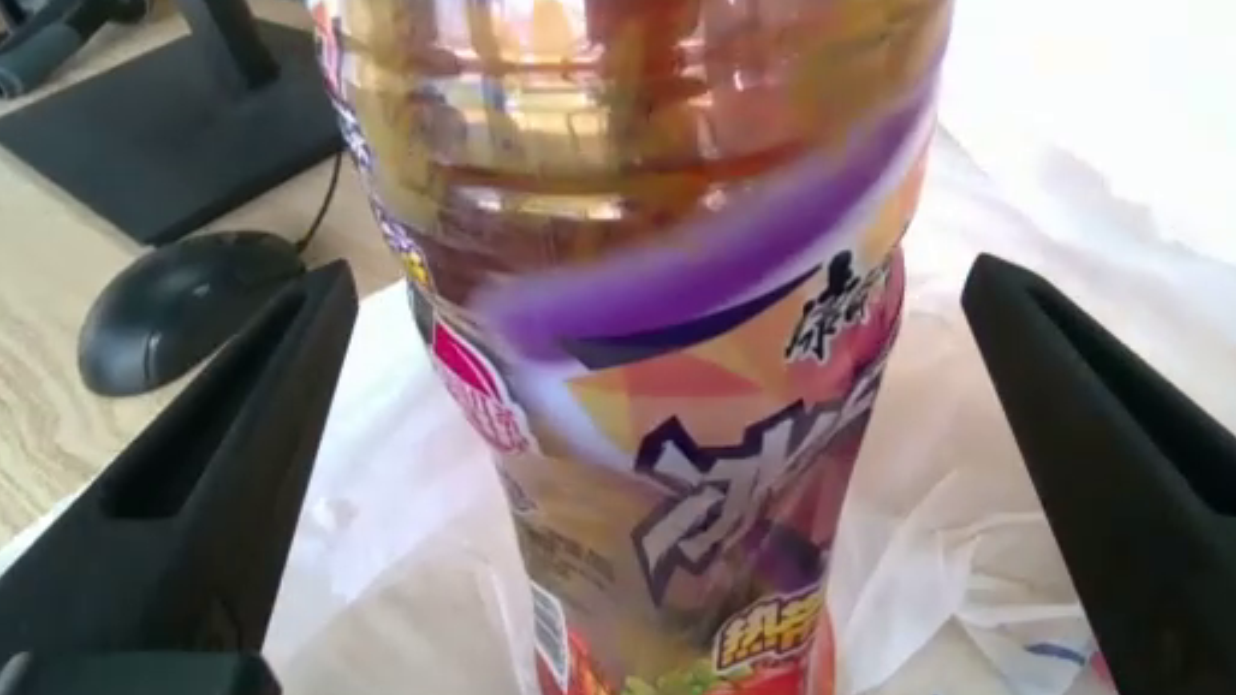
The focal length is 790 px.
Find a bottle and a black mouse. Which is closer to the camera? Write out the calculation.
Bottle: at (672, 349), depth ≈ 7.0 cm
Black mouse: at (191, 292), depth ≈ 27.2 cm
Comparison: 7.0 < 27.2
Closer: bottle
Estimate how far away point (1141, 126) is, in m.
0.324
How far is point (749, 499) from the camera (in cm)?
8.9
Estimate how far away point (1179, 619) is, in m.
0.076
